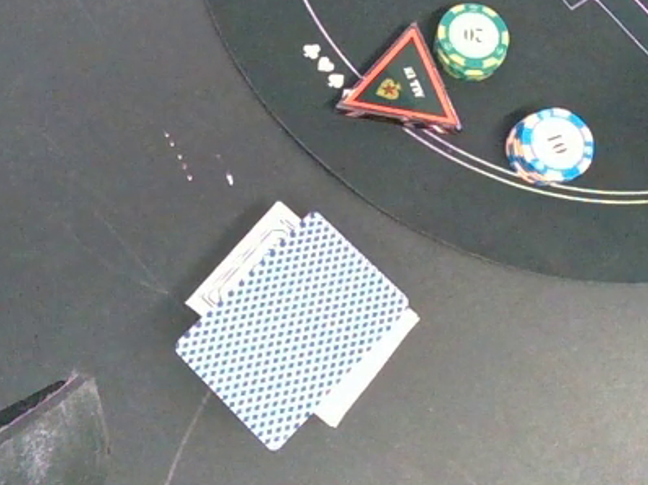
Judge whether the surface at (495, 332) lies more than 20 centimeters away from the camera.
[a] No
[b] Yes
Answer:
[b]
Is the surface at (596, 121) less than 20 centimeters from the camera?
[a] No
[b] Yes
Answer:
[a]
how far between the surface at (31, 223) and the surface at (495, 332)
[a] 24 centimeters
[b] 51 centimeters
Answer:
[a]
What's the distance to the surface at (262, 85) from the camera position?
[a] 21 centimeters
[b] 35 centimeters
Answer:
[b]
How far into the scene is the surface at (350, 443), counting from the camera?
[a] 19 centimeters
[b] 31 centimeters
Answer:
[b]
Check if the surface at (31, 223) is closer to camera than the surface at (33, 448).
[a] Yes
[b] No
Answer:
[b]
